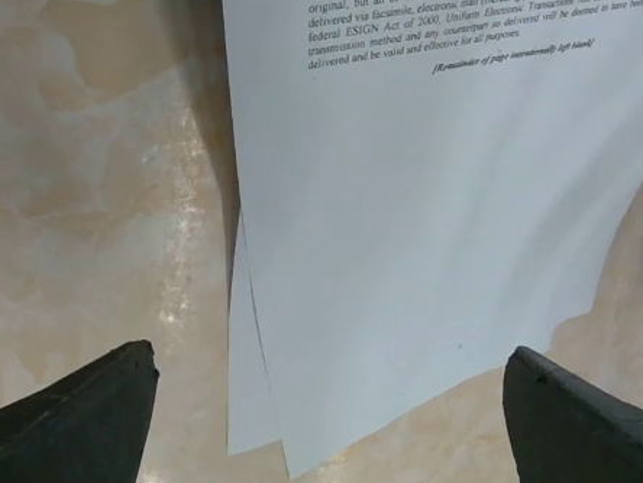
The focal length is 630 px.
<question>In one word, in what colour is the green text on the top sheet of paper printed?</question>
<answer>Black</answer>
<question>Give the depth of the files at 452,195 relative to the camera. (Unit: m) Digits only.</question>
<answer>0.268</answer>
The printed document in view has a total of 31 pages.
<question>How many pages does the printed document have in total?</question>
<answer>31 pages</answer>
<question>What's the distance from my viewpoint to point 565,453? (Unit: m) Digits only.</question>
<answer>0.106</answer>
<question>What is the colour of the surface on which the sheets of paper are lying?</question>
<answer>The surface is a mottled beige.</answer>
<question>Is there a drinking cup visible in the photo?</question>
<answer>No, there is not.</answer>
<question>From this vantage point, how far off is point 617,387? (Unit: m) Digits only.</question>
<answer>0.436</answer>
